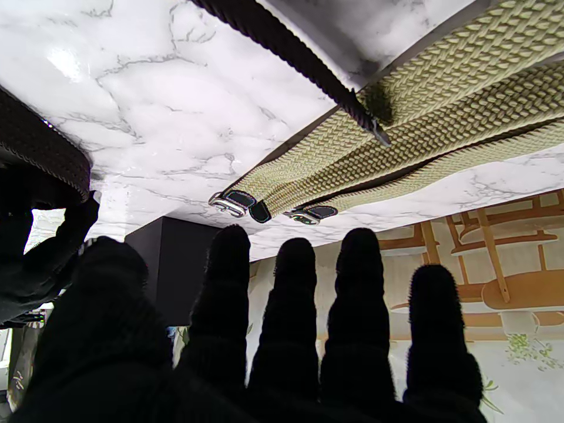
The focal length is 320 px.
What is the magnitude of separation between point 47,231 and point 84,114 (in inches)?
14.28

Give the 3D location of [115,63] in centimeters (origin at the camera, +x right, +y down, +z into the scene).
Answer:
(-9.4, -8.3, 18.2)

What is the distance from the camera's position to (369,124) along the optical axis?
0.192 m

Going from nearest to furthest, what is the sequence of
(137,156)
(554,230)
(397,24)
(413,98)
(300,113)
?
(397,24), (413,98), (300,113), (137,156), (554,230)

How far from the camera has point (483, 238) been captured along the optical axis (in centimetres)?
57.6

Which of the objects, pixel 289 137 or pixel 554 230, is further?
pixel 554 230

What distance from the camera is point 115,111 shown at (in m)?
0.223

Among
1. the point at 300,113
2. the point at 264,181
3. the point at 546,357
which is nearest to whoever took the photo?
the point at 300,113

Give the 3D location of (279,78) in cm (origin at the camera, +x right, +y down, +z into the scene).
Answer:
(-0.1, -8.0, 19.7)

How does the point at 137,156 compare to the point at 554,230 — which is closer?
the point at 137,156

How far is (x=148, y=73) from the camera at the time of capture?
191 mm

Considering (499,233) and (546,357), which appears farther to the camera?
(499,233)

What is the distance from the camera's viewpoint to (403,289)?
625mm

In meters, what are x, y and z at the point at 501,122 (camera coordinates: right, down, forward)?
(0.133, -0.054, 0.197)

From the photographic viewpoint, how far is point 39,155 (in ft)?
0.739

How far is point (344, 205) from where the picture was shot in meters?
0.377

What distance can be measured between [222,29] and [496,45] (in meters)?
0.130

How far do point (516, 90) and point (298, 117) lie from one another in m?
0.133

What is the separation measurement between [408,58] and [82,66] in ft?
0.597

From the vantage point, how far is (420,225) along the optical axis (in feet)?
2.121

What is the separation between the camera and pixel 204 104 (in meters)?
0.219

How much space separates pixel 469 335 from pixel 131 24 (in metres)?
0.617

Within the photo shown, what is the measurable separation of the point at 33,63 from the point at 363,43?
0.182 metres
